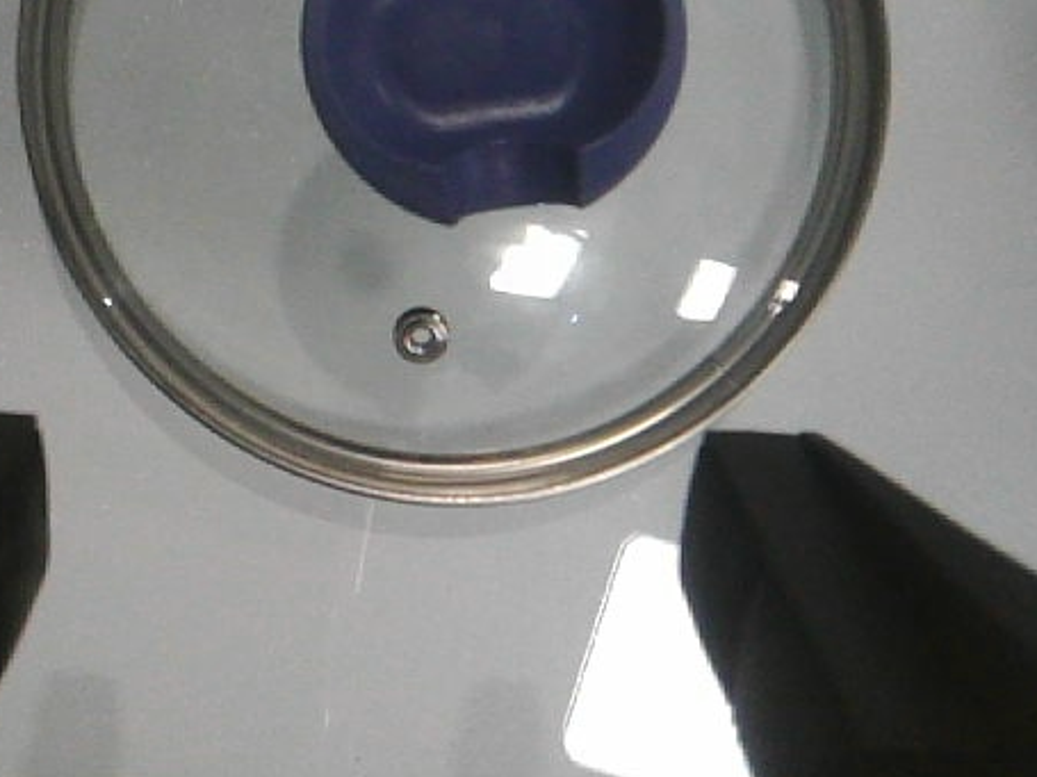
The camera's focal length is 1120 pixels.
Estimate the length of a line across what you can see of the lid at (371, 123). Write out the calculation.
Physical span ≈ 17.4 cm
Edges: (26, 123), (883, 123)
Span in the image = 883 − 26 = 857 px
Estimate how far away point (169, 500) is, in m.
0.231
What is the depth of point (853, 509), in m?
0.094
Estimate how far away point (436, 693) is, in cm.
23.4
